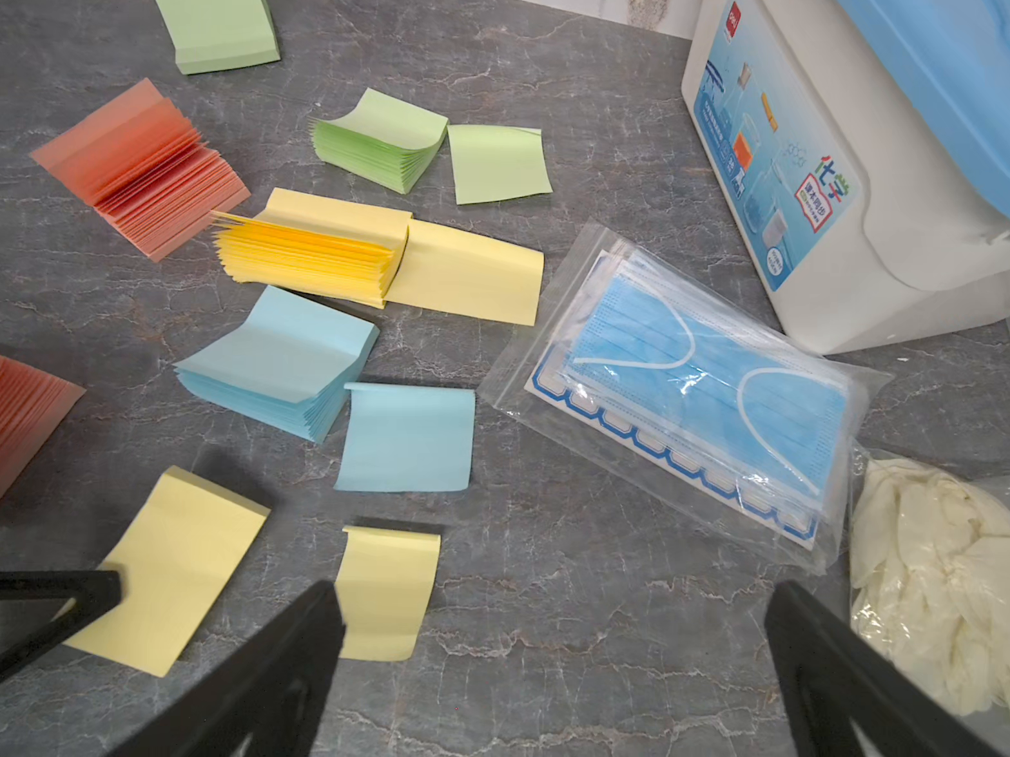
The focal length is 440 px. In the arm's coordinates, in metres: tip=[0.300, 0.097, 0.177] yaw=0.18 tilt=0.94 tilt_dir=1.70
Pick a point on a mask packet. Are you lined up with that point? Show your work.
Mask packet: pixel (692, 399)
Where the gripper would land, going straight down: (531, 601)
Error right in the image ≈ 0.104 m
Error up in the image ≈ 0.114 m
Image right, in the arm's axes = (cos(yaw), sin(yaw)) = (cos(0.18), sin(0.18)) = (0.984, 0.179)
Image up, in the arm's axes = (-sin(yaw), cos(yaw)) = (-0.179, 0.984)
Move = error right * image right + error up * image up = 0.104 * (0.984, 0.179) + 0.114 * (-0.179, 0.984) = (0.082, 0.131) m
New position = tip + move = (0.300, 0.097) + (0.082, 0.131) = (0.382, 0.228) m
Distance to move = sqrt(0.082^2 + 0.131^2) = 0.155 m
Lined up (within 0.02 m)? 0.155 >= 0.02, so no
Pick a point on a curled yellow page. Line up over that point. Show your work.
Curled yellow page: pixel (387, 591)
Where the gripper would land, going straight down: (531, 601)
Error right in the image ≈ -0.080 m
Error up in the image ≈ 0.003 m
Image right, in the arm's axes = (cos(yaw), sin(yaw)) = (cos(0.18), sin(0.18)) = (0.984, 0.179)
Image up, in the arm's axes = (-sin(yaw), cos(yaw)) = (-0.179, 0.984)
Move = error right * image right + error up * image up = -0.080 * (0.984, 0.179) + 0.003 * (-0.179, 0.984) = (-0.079, -0.011) m
New position = tip + move = (0.300, 0.097) + (-0.079, -0.011) = (0.221, 0.086) m
Distance to move = sqrt((-0.079)^2 + (-0.011)^2) = 0.080 m
Already lined up (within 0.02 m)? 0.080 >= 0.02, so no
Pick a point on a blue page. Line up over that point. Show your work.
Blue page: pixel (404, 440)
Where the gripper would land, going straight down: (531, 601)
Error right in the image ≈ -0.082 m
Error up in the image ≈ 0.083 m
Image right, in the arm's axes = (cos(yaw), sin(yaw)) = (cos(0.18), sin(0.18)) = (0.984, 0.179)
Image up, in the arm's axes = (-sin(yaw), cos(yaw)) = (-0.179, 0.984)
Move = error right * image right + error up * image up = -0.082 * (0.984, 0.179) + 0.083 * (-0.179, 0.984) = (-0.096, 0.067) m
New position = tip + move = (0.300, 0.097) + (-0.096, 0.067) = (0.204, 0.164) m
Distance to move = sqrt((-0.096)^2 + 0.067^2) = 0.117 m
Already lined up (within 0.02 m)? 0.117 >= 0.02, so no
